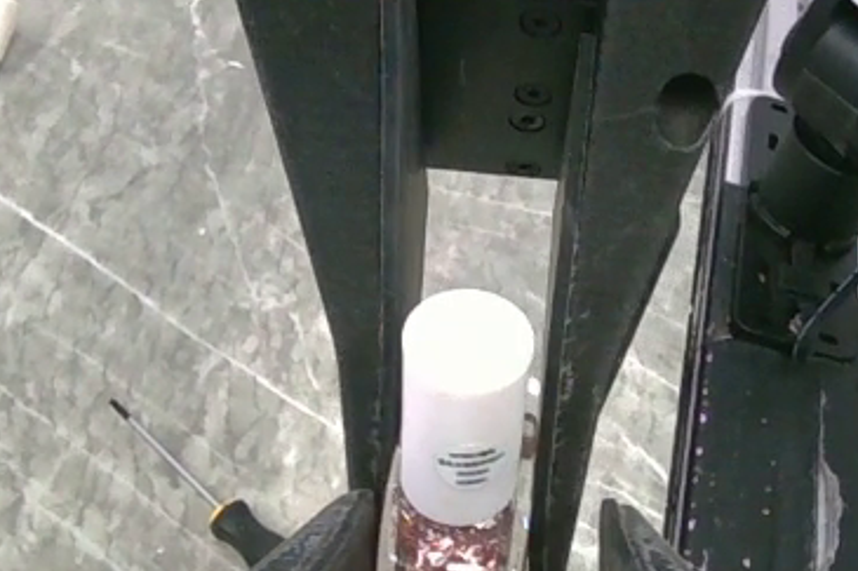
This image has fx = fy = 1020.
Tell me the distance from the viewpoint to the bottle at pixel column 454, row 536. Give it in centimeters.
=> 13.7 centimeters
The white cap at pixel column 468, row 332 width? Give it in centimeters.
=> 1.4 centimeters
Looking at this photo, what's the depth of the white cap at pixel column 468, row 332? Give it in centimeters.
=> 11.9 centimeters
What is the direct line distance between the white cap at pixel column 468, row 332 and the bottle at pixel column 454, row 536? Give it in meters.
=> 0.032 meters
